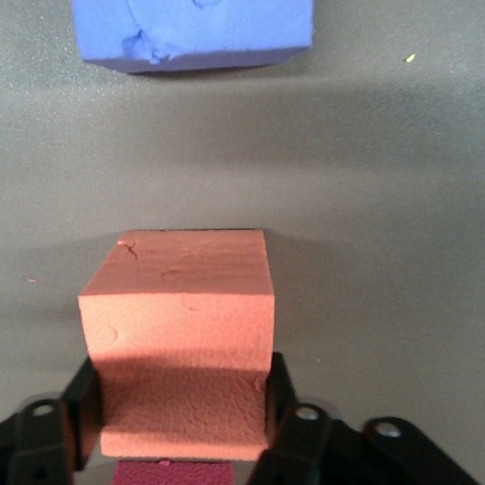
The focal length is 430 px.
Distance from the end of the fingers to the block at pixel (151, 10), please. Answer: 12.9 centimeters
